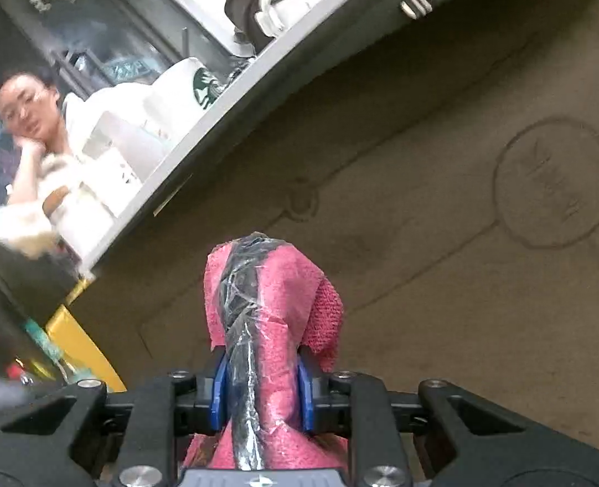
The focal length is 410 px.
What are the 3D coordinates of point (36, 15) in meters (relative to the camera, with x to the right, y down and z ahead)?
(-1.184, -1.086, 1.428)

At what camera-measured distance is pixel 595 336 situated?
156mm

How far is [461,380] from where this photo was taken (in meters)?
0.202

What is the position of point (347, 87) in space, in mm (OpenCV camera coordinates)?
(43, -134, 339)

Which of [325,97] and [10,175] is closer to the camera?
[325,97]

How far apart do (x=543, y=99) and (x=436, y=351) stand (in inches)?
7.40

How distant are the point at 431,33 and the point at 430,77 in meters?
0.044

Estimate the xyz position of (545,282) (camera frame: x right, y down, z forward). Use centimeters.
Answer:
(13.9, 2.0, 20.5)

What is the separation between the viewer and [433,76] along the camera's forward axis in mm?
304

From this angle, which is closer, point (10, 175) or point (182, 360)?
point (182, 360)

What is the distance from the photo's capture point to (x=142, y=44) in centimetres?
179.0

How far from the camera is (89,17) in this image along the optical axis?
1.642 metres

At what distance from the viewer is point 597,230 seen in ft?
0.637

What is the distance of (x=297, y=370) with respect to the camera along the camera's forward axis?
4.67 inches

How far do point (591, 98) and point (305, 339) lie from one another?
0.242 m

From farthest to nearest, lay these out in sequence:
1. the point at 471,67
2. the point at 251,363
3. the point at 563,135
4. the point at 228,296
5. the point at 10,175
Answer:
the point at 10,175 → the point at 471,67 → the point at 563,135 → the point at 228,296 → the point at 251,363

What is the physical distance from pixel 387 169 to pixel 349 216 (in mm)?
50

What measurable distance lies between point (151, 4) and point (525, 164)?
2393 millimetres

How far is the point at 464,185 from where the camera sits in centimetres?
28.0

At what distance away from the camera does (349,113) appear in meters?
0.338

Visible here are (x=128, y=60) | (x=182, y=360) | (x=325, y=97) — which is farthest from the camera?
(x=128, y=60)

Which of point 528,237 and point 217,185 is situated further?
point 217,185

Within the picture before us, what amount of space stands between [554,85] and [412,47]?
0.125 metres
